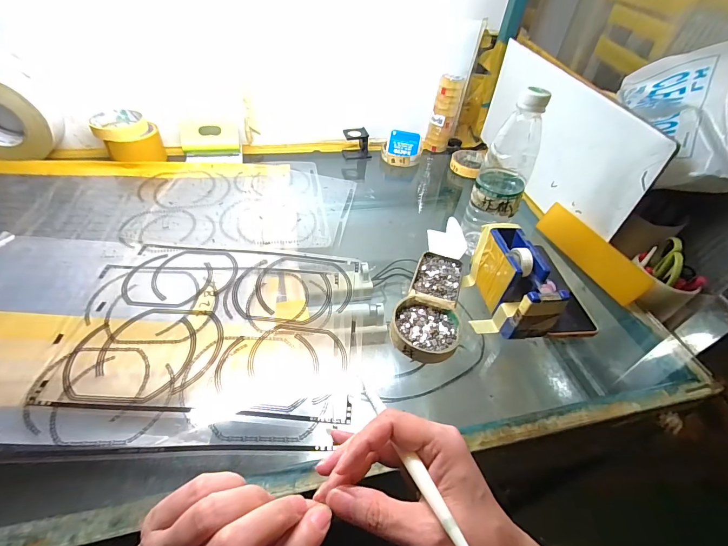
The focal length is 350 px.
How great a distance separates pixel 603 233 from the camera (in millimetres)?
523

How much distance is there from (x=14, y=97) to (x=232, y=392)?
1.969 ft

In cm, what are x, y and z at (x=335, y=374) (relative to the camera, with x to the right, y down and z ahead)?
(-3.0, 10.5, 36.4)

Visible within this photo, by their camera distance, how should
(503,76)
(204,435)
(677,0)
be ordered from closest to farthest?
1. (204,435)
2. (677,0)
3. (503,76)

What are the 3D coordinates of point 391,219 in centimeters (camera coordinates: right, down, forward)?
(7.0, -13.3, 88.3)

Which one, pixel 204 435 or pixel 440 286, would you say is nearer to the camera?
pixel 204 435

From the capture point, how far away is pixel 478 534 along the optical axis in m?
0.194

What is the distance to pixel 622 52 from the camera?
650 mm

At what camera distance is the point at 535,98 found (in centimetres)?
39.5

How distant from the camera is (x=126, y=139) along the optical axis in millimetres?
609

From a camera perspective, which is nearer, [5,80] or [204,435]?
[204,435]

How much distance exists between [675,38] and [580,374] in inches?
21.96

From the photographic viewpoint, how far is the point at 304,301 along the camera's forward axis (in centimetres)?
43.0

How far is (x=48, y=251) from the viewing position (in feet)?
1.501

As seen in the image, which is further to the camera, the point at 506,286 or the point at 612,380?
the point at 612,380

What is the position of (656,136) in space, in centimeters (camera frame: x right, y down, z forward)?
(35.8, -16.7, 43.2)

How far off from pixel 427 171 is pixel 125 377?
28.19 inches

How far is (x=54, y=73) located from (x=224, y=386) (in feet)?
2.149

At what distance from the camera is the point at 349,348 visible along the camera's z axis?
0.390 meters

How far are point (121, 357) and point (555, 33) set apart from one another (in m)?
1.048

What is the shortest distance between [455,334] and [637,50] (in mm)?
630

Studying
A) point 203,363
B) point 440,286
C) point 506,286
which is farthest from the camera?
point 440,286

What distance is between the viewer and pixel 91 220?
513 mm
